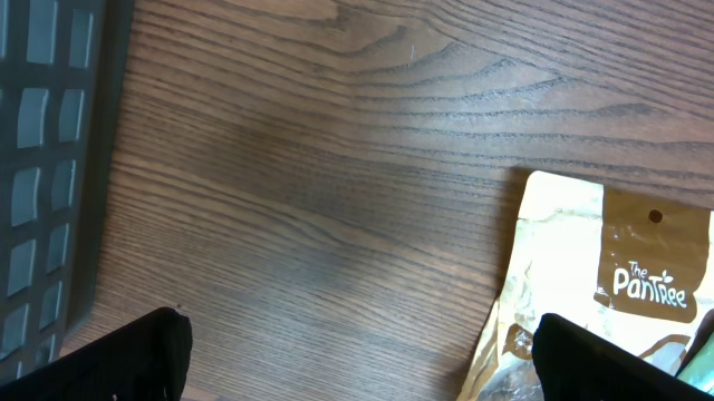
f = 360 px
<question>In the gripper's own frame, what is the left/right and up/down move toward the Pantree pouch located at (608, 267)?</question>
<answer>Shift 14 cm to the right and 4 cm down.</answer>
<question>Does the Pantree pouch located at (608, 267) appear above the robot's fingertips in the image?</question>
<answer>Yes.</answer>
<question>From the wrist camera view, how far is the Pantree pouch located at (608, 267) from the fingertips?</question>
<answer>17 cm from the fingertips.</answer>
